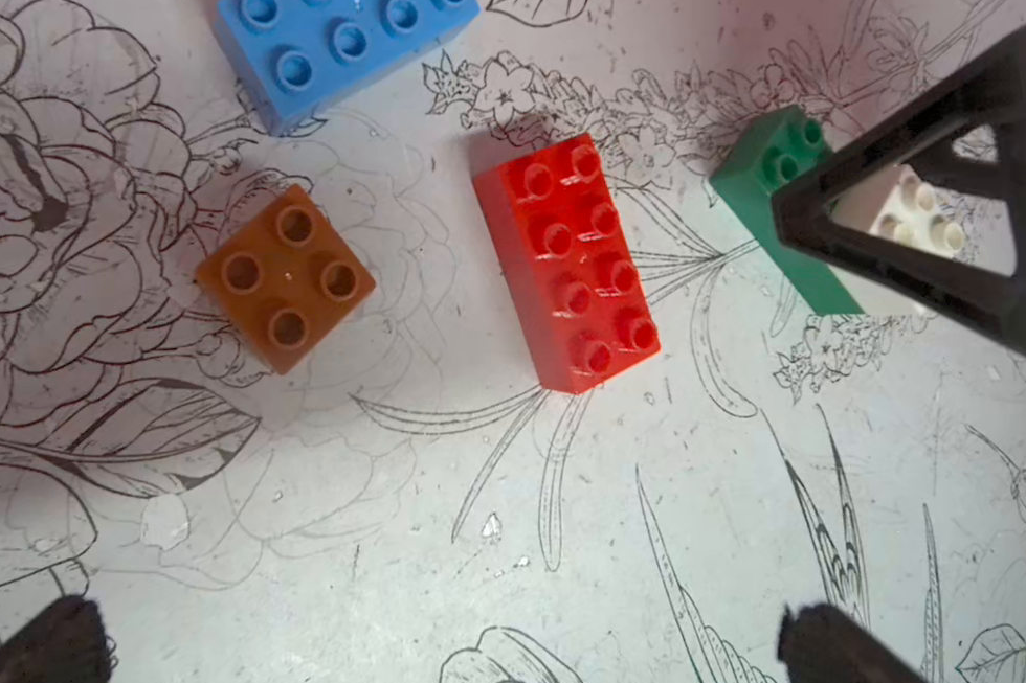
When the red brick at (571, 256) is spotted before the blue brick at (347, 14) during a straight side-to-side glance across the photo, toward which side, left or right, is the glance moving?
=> Left.
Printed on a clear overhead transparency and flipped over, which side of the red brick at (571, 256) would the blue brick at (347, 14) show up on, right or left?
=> Right.
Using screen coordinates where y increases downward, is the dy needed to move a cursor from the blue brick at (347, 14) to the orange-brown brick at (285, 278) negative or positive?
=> Positive.
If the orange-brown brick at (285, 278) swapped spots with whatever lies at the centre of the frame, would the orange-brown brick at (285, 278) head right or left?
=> Right.
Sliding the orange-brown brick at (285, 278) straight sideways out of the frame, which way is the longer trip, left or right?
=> Right.
